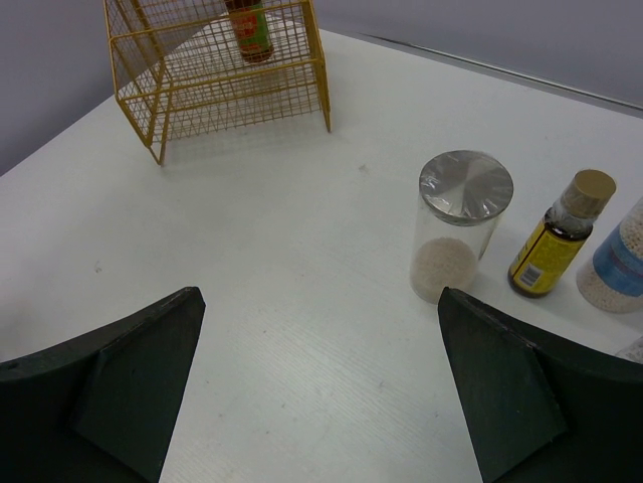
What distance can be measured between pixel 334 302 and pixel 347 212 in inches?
4.67

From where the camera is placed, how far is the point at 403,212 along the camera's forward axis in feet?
1.546

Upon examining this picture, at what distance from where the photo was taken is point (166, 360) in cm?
11.6

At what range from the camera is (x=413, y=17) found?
65.6cm

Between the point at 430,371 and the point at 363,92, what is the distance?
1.397 ft

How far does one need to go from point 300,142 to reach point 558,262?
0.357 meters

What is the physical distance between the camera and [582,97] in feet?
1.850

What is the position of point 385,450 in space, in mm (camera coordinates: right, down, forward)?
(57, 179, 335)

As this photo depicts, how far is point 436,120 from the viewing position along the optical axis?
552 mm

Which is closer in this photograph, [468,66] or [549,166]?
[549,166]

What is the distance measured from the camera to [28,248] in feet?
1.685

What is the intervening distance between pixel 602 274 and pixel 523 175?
0.551ft

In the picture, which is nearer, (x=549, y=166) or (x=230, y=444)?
(x=230, y=444)

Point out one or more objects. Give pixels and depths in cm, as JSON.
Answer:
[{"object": "silver-lidded jar", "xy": [457, 226], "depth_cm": 29.0}, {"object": "tan-capped bottle", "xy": [560, 236], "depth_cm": 31.5}, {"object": "blue-labelled jar", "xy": [615, 264], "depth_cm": 33.5}]

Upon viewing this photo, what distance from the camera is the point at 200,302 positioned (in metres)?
0.148

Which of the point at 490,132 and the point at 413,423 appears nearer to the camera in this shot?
the point at 413,423

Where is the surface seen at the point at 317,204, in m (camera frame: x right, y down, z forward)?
(0.000, -0.044, 0.493)

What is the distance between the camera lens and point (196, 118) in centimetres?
61.4
